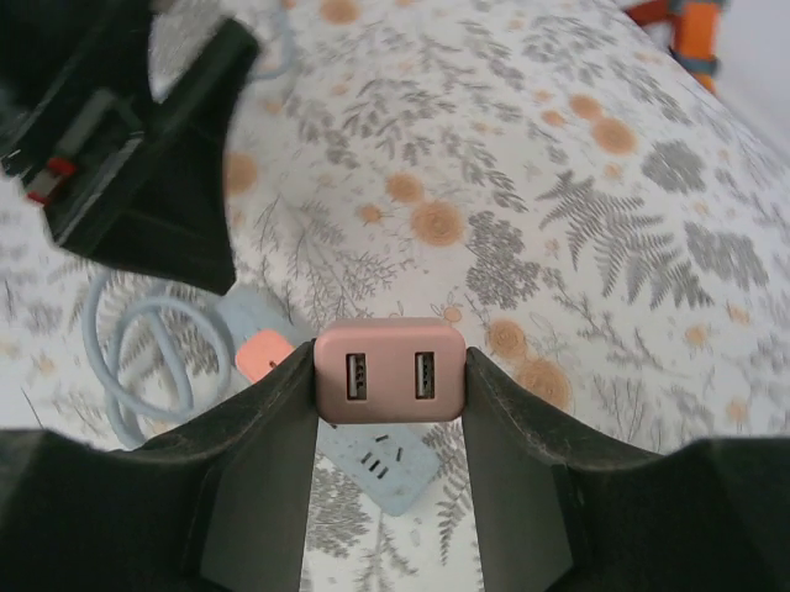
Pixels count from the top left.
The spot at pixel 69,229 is 17.8 centimeters above the tabletop.
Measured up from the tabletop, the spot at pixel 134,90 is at 18.3 centimeters.
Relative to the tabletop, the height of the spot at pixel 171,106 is 19.6 centimeters.
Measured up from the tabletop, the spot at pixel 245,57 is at 20.4 centimeters.
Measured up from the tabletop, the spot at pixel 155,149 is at 19.0 centimeters.
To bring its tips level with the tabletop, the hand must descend 18.2 centimeters.
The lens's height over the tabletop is 32.6 centimeters.
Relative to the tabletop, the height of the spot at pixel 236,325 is 2.8 centimeters.
